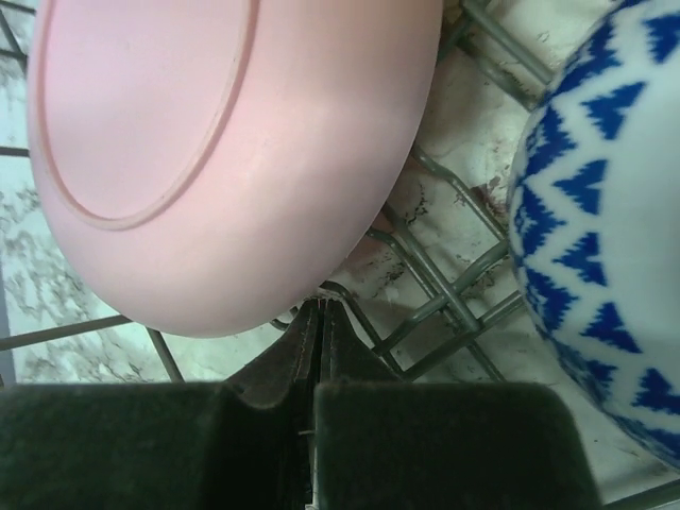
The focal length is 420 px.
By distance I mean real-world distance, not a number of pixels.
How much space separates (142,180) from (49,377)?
1.208 feet

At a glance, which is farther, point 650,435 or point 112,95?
point 112,95

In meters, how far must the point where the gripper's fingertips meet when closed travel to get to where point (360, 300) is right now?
0.019

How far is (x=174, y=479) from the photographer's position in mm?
36

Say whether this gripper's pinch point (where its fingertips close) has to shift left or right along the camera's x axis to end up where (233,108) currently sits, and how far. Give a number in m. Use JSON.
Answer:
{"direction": "left", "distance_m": 0.023}

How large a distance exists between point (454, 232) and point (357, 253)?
40mm

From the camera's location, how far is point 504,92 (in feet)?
0.403

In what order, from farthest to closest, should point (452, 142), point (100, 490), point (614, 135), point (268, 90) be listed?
point (452, 142), point (268, 90), point (614, 135), point (100, 490)

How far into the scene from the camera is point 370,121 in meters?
0.102

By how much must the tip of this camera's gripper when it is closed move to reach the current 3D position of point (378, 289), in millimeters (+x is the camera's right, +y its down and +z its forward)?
(19, -8, 8)

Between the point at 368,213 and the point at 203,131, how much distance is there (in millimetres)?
51

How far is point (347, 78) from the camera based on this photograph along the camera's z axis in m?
0.099

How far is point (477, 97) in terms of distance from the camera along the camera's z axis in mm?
127

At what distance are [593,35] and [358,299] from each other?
0.113 m

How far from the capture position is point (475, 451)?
0.030 meters

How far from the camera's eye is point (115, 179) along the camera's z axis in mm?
139

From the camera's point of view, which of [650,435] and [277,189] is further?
[277,189]

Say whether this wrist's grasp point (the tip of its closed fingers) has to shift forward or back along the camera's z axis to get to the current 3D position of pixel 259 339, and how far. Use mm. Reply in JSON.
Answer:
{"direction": "forward", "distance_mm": 53}

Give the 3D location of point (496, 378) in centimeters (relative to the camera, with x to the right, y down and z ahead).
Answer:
(4.7, 3.7, 12.8)

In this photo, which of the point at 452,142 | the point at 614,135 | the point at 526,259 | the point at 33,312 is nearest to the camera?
the point at 614,135

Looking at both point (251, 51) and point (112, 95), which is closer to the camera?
point (251, 51)

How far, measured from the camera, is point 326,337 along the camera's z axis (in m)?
0.111

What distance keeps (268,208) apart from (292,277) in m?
0.022

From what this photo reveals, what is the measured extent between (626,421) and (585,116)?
53 millimetres

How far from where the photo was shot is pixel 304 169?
0.104 metres

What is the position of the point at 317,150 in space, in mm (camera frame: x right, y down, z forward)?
(-6, -26, 103)

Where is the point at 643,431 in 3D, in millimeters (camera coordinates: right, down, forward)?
(51, 30, 70)
